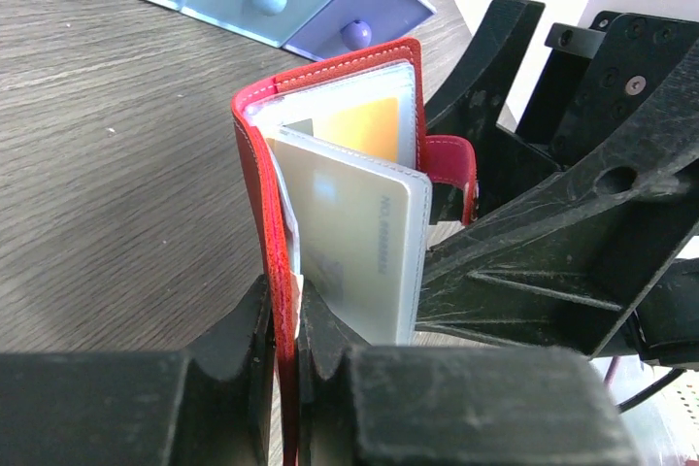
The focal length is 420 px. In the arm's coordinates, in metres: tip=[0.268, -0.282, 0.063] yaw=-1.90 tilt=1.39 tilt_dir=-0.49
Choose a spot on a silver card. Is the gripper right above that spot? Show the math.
Silver card: at (354, 242)
Where the gripper would land: (209, 315)
Offset right in the image ≈ -0.008 m (measured in the arm's xy plane; from this camera angle, the point appears right of the landing spot)
Offset up in the image ≈ -0.001 m
Image right, in the arm's axes = (cos(yaw), sin(yaw)) = (cos(-1.90), sin(-1.90)) = (-0.323, -0.946)
Image up, in the arm's axes = (-sin(yaw), cos(yaw)) = (0.946, -0.323)
Move = offset right × image right + offset up × image up = -0.008 × (-0.323, -0.946) + (-0.001) × (0.946, -0.323) = (0.002, 0.008) m
Target = tip + move = (0.268, -0.282) + (0.002, 0.008) = (0.270, -0.274) m
Distance to move = √(0.002² + 0.008²) = 0.008 m
Lined up (within 0.02 m)? 0.008 < 0.02, so yes
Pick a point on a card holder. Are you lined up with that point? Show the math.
Card holder: at (267, 194)
Where the gripper would land: (209, 315)
Offset right in the image ≈ -0.035 m (measured in the arm's xy plane; from this camera angle, the point appears right of the landing spot)
Offset up in the image ≈ 0.007 m
Image right, in the arm's axes = (cos(yaw), sin(yaw)) = (cos(-1.90), sin(-1.90)) = (-0.323, -0.946)
Image up, in the arm's axes = (-sin(yaw), cos(yaw)) = (0.946, -0.323)
Move = offset right × image right + offset up × image up = -0.035 × (-0.323, -0.946) + 0.007 × (0.946, -0.323) = (0.018, 0.031) m
Target = tip + move = (0.268, -0.282) + (0.018, 0.031) = (0.286, -0.251) m
Distance to move = √(0.018² + 0.031²) = 0.036 m
Lined up (within 0.02 m)? 0.036 ≥ 0.02, so no
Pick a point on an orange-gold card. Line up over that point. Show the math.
Orange-gold card: at (370, 126)
Where the gripper would land: (209, 315)
Offset right in the image ≈ 0.008 m
Offset up in the image ≈ 0.050 m
Image right, in the arm's axes = (cos(yaw), sin(yaw)) = (cos(-1.90), sin(-1.90)) = (-0.323, -0.946)
Image up, in the arm's axes = (-sin(yaw), cos(yaw)) = (0.946, -0.323)
Move = offset right × image right + offset up × image up = 0.008 × (-0.323, -0.946) + 0.050 × (0.946, -0.323) = (0.045, -0.024) m
Target = tip + move = (0.268, -0.282) + (0.045, -0.024) = (0.313, -0.306) m
Distance to move = √(0.045² + (-0.024)²) = 0.051 m
Lined up to begin with (within 0.02 m)? 0.051 ≥ 0.02, so no
